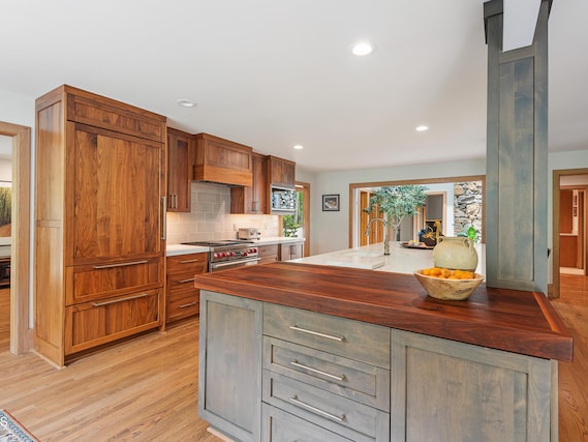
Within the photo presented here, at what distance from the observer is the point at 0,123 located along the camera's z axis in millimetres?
2681

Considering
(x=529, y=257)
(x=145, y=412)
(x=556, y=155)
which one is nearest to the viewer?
(x=529, y=257)

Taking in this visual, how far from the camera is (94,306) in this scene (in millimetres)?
2753

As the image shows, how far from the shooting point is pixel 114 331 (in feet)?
9.53

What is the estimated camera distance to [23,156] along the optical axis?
2.81 m

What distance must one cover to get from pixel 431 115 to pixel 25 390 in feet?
13.5

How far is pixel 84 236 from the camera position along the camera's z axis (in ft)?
8.75

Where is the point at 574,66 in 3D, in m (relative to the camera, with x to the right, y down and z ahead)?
(2.01, -1.11, 2.16)

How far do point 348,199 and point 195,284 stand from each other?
527 cm

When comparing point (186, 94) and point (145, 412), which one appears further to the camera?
point (186, 94)

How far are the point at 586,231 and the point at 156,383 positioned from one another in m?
8.62

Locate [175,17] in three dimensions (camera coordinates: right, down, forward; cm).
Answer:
(-63, -109, 169)

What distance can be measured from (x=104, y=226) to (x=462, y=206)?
24.9 feet

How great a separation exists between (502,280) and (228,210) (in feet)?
13.4

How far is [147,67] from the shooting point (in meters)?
2.26

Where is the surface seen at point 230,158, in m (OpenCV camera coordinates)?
(-0.87, -0.86, 4.32)

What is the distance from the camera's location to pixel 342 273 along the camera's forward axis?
1.91 m

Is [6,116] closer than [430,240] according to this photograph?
Yes

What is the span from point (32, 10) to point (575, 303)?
6.62m

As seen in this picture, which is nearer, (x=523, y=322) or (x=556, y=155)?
(x=523, y=322)

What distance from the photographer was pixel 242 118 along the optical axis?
3354 millimetres

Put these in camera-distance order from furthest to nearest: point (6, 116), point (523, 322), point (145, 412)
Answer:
1. point (6, 116)
2. point (145, 412)
3. point (523, 322)

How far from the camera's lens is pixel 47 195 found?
2752mm
